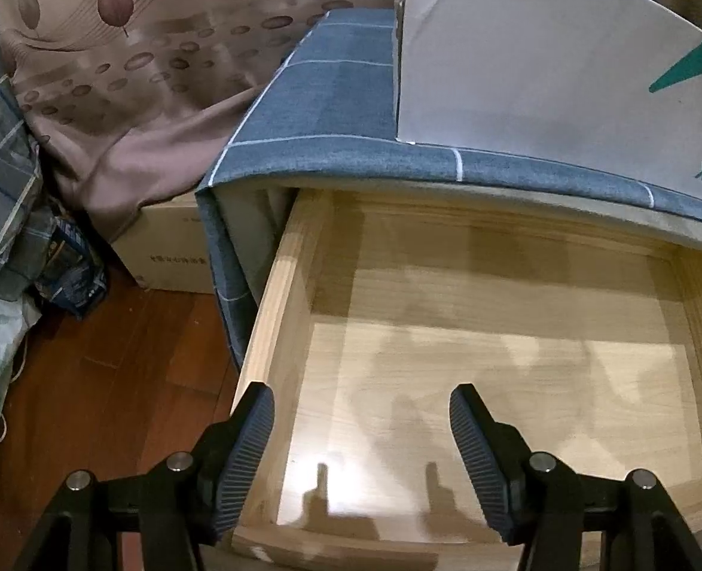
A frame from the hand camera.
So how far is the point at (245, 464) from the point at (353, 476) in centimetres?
around 15.8 cm
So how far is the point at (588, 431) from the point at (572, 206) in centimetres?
around 17.7 cm
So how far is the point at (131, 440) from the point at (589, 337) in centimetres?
around 67.5 cm
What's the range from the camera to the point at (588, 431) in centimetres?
around 22.4 cm
